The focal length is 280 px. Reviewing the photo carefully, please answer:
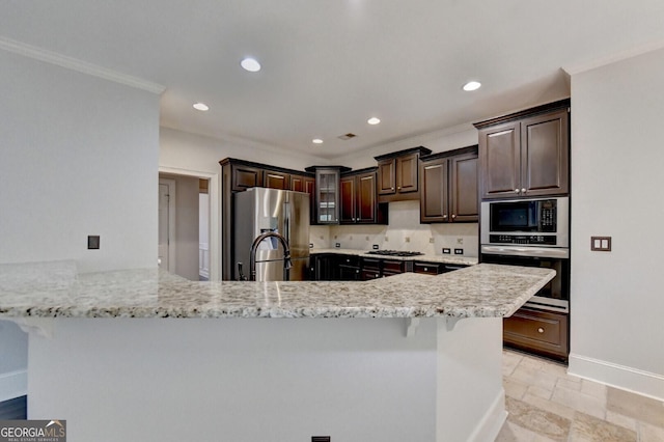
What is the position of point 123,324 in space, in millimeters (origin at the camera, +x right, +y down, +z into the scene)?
(-782, 388, 1051)

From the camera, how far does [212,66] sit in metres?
2.30

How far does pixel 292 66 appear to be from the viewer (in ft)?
7.54

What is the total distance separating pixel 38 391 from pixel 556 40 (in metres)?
3.40

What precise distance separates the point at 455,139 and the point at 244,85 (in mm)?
2705

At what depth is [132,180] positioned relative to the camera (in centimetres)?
245

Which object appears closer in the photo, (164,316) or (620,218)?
(164,316)

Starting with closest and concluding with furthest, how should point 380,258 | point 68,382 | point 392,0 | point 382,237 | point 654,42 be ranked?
point 68,382
point 392,0
point 654,42
point 380,258
point 382,237

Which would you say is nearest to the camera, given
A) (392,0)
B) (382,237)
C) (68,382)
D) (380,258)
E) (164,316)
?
(164,316)

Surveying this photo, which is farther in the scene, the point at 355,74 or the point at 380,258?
the point at 380,258

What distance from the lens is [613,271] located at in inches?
84.5

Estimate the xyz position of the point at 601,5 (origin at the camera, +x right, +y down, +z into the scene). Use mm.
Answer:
(1586, -1268, 1646)

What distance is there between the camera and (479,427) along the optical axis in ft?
4.86

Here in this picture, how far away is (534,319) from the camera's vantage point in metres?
2.60

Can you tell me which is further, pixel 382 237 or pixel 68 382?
pixel 382 237

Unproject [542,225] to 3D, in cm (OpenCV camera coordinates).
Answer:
(190, 4, 253)

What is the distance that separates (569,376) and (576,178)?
1624mm

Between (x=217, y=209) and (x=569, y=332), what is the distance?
4.08 metres

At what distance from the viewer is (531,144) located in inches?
103

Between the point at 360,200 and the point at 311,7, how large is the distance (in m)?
3.04

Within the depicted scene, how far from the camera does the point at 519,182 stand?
268 cm

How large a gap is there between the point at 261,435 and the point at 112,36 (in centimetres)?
258

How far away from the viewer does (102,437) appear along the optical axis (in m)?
1.06
